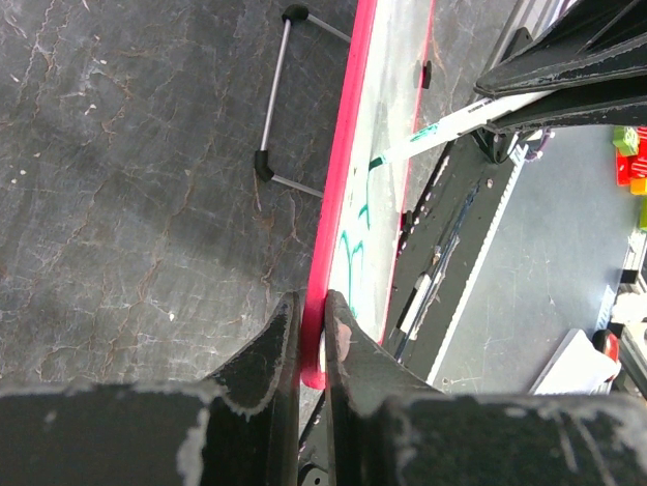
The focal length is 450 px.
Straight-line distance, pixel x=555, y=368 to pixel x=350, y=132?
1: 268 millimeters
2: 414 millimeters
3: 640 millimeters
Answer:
3
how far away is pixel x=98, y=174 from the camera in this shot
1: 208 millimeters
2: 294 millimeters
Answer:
2
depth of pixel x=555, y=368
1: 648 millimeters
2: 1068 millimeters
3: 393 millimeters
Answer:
1
